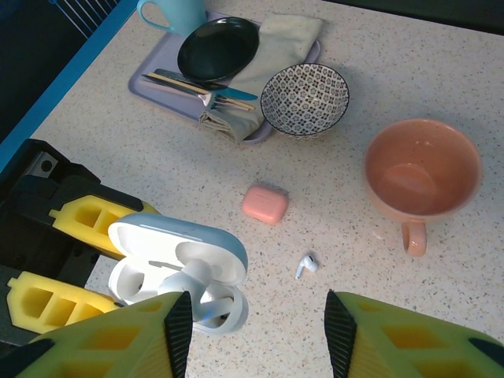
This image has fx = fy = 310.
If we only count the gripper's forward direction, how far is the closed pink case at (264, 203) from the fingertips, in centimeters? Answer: 29.5 cm
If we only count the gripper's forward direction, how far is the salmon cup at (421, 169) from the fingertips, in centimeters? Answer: 29.5 cm
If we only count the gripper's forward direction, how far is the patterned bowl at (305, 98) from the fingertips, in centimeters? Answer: 40.8 cm
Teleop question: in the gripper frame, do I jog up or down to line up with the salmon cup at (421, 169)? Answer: down
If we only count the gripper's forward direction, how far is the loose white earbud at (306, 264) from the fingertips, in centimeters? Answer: 23.4 cm
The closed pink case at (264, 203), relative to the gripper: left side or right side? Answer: right
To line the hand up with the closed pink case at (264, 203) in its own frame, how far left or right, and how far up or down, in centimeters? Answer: 1.3 cm to the right and 12.4 cm down
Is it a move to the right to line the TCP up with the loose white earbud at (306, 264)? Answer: yes
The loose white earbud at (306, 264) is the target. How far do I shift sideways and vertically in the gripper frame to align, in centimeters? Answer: 6.3 cm to the right and 17.5 cm down
